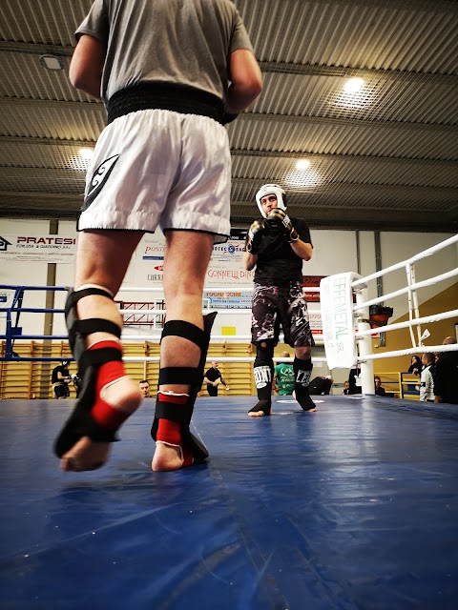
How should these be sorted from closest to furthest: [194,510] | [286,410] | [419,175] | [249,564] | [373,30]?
1. [249,564]
2. [194,510]
3. [286,410]
4. [373,30]
5. [419,175]

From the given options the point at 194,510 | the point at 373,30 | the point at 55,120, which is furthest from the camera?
the point at 55,120

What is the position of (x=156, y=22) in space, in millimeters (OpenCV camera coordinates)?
(-164, -635, 1039)

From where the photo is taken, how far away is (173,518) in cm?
62

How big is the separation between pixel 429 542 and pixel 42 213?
1020 cm

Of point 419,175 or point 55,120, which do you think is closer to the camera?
point 55,120

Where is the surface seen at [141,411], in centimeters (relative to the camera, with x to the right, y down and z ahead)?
(-45, 55, 241)

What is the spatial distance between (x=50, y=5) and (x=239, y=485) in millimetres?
5879

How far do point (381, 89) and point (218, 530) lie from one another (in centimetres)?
703

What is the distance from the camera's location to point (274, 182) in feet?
29.3

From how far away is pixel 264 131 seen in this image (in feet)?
24.1

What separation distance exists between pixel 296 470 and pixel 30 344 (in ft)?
29.9

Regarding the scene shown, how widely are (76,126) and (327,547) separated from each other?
7.75 m

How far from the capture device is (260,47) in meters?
5.69

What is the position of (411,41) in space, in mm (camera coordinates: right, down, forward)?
(2226, -3215, 5637)

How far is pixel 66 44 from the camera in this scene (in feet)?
18.4

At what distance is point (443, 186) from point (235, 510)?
9771 millimetres

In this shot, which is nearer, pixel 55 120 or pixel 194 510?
pixel 194 510

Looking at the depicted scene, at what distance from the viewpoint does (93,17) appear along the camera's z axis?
1.07 meters

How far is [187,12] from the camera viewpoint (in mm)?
1077

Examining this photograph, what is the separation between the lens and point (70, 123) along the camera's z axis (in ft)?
23.4

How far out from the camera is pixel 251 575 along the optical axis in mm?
443

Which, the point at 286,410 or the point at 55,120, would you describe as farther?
the point at 55,120
